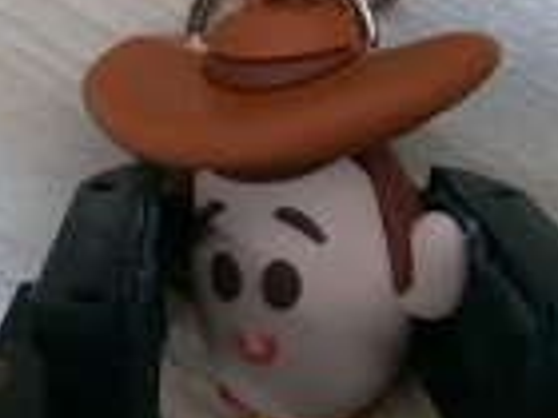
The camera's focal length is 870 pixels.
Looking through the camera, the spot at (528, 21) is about 11 cm away.
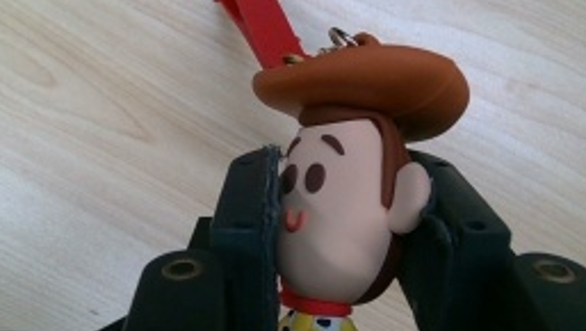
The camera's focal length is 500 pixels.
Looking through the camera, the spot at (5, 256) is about 22 cm away.
